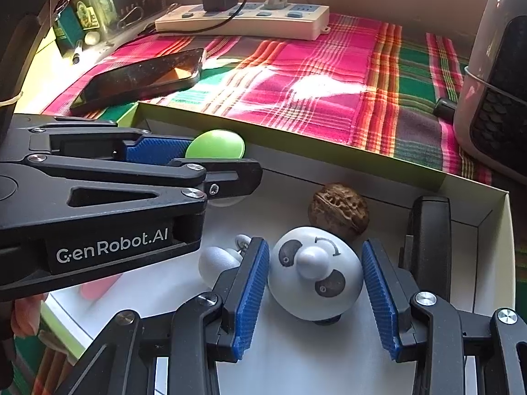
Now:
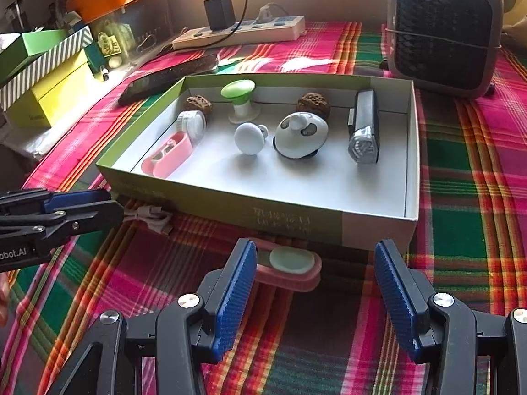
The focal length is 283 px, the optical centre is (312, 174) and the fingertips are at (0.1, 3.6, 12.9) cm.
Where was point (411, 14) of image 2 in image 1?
[518, 65]
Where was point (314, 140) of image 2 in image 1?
[338, 301]
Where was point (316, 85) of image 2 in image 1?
[348, 165]
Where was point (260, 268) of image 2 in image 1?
out of view
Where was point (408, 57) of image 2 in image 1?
[494, 127]
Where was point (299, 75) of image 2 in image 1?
[319, 140]
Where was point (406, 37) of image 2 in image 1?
[500, 99]
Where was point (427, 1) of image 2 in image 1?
out of view
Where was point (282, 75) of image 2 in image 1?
[292, 129]
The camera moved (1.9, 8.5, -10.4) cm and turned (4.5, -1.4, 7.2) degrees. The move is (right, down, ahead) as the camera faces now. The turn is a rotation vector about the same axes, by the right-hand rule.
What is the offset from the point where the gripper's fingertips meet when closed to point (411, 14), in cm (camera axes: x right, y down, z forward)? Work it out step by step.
Match in image 1: (518, 65)
Lens distortion: too large to triangulate
Depth by eye ≈ 22.7 cm
Right of the camera ≈ 9.4 cm
Down from the camera ≈ -15.2 cm
Offset = (right, down, depth) − fingertips = (9.4, -15.2, 22.7) − (0.1, 3.6, 12.9) = (9.3, -18.8, 9.8) cm
Is that point where the fingertips would close? no
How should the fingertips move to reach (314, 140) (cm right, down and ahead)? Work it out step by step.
Match in image 1: (338, 301)
Lens distortion: small
With the camera's turn undone = (338, 301) rotated by (-4.5, 1.4, -7.2) degrees = (364, 324)
Parallax in y = 324 − 140 = 184 px
Pixels from centre = 324 − 174 = 150 px
Depth = (focal length × move down − pixels from centre × move ahead) / parallax = (283 × 8.5 − 150 × (-10.4)) / 184 = (2405.5 − (-1560)) / 184 = 3965.5 / 184 = 21.6 cm
Right of the camera = (x − centre x) × depth / focal length = (314 − 312) × 21.6 / 283 = 0.2 cm
Down from the camera = (y − centre y) × depth / focal length = (140 − 174) × 21.6 / 283 = -2.6 cm
Offset = (right, down, depth) − fingertips = (0.2, -2.6, 21.6) − (0.1, 3.6, 12.9) = (0.1, -6.2, 8.7) cm
Is that point where the fingertips would close? no
